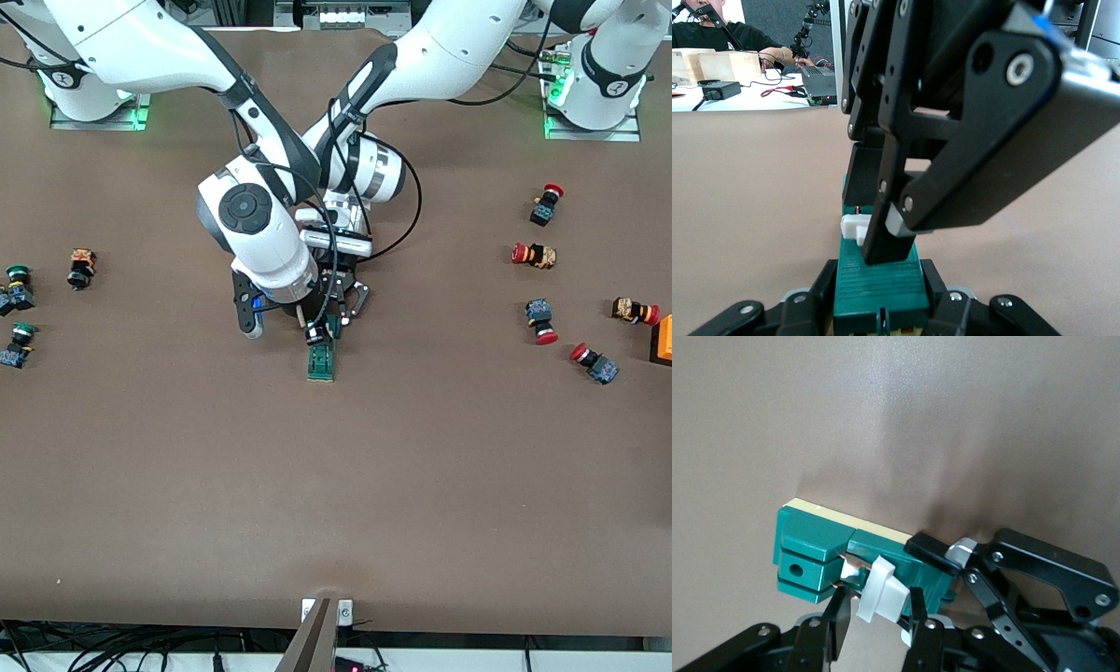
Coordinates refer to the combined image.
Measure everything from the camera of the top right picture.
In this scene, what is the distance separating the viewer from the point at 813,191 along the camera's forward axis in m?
0.257

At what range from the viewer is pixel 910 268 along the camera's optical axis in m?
0.132

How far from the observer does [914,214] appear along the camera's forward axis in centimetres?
9.2

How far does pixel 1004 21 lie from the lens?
0.211 ft

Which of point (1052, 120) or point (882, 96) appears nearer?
point (1052, 120)

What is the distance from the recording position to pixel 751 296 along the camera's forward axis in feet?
0.497

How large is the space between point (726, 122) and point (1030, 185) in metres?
0.517

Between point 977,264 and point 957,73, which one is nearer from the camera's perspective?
point 957,73

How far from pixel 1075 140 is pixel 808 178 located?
25.6cm

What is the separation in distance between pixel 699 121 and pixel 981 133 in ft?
1.791

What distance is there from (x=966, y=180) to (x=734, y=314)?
3.97 inches

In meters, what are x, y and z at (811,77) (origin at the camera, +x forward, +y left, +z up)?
(0.642, 0.206, 0.222)

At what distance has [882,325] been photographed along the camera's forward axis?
0.112 m

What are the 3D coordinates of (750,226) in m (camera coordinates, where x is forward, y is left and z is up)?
(0.207, 0.114, -0.043)

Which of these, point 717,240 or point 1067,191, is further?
point 1067,191

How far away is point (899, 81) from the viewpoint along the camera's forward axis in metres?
0.090

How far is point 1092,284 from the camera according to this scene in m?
0.163

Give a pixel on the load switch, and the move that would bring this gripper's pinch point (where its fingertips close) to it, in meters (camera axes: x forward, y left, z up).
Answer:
[879,283], offset (-0.041, -0.001, 0.011)
